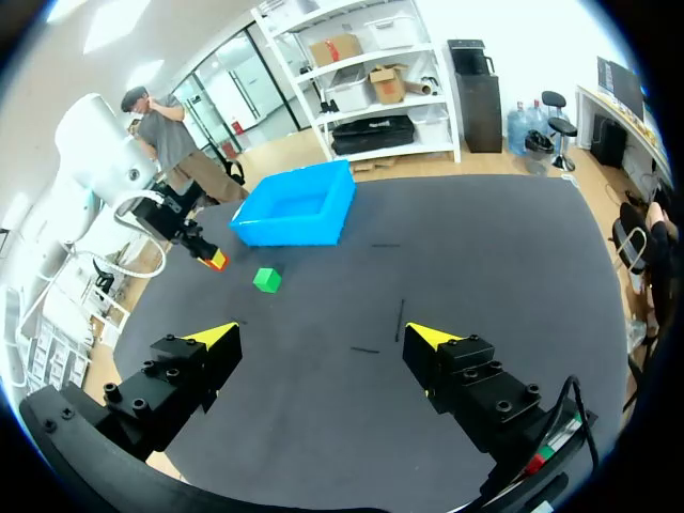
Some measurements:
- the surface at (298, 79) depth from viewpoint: 1.318 m
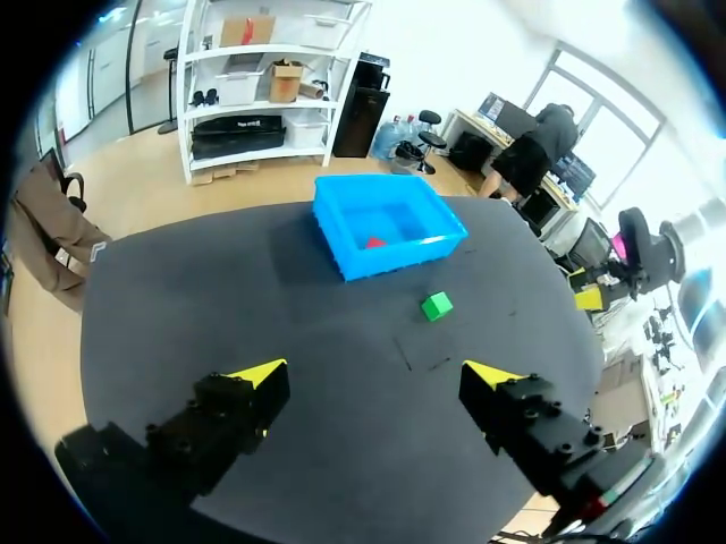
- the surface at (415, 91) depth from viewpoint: 1.751 m
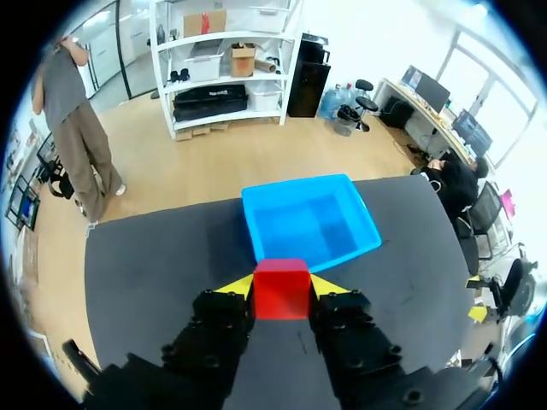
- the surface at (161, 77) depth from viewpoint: 0.871 m
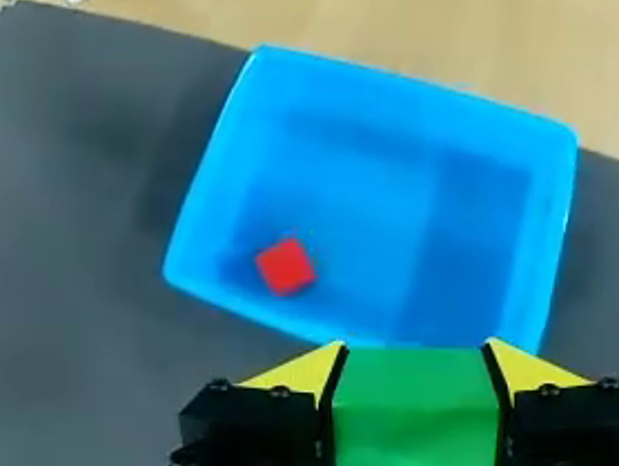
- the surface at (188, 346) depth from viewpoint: 0.347 m
